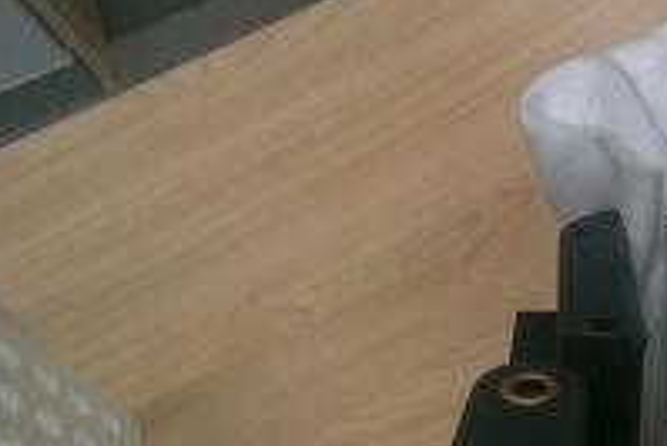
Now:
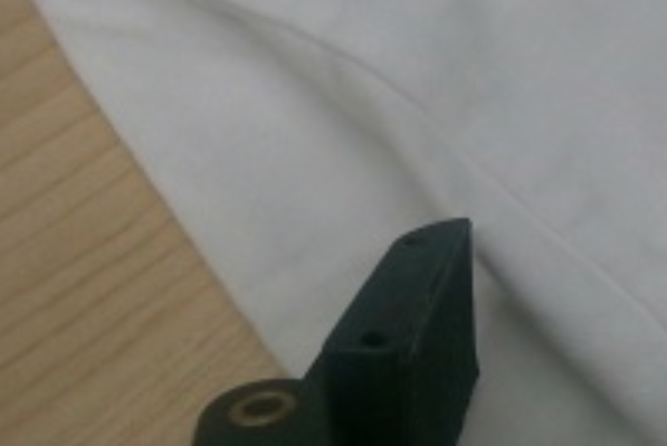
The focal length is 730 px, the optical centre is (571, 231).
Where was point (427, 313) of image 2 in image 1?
on the gripper
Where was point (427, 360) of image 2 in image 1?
on the gripper
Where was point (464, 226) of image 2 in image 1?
on the gripper
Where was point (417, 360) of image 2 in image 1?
on the gripper
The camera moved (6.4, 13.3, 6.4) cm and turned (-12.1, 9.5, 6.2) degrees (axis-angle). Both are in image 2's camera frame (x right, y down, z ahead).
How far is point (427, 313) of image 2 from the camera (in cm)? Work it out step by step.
Match in image 1: it moves with the camera, so can't triangulate
Depth by eye ≈ 7.5 cm
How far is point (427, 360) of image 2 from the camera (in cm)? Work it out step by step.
Match in image 1: it moves with the camera, so can't triangulate
Depth by eye ≈ 7.3 cm
